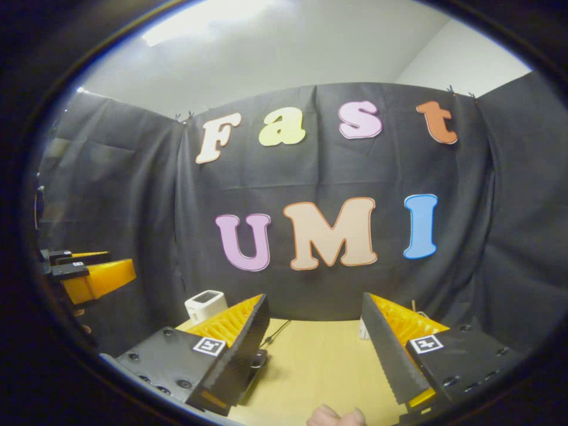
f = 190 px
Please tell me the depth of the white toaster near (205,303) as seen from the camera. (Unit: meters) 0.714 meters.
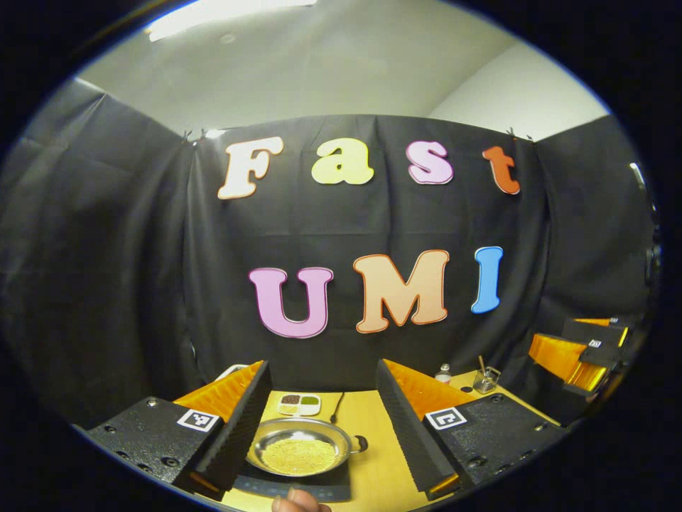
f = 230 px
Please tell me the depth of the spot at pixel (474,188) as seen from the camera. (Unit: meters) 0.748 meters.
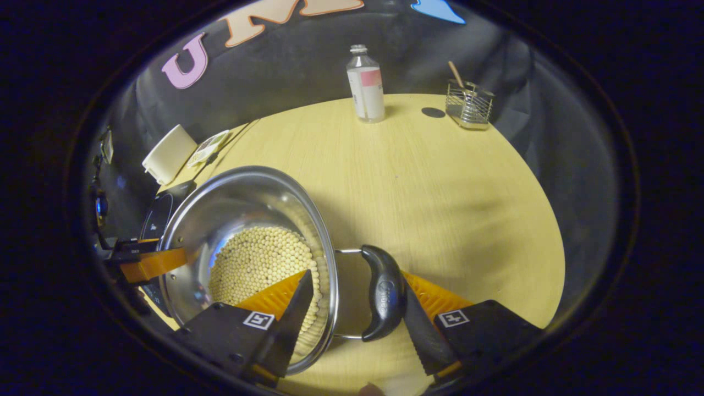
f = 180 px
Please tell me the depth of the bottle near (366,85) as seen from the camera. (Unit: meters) 0.242 meters.
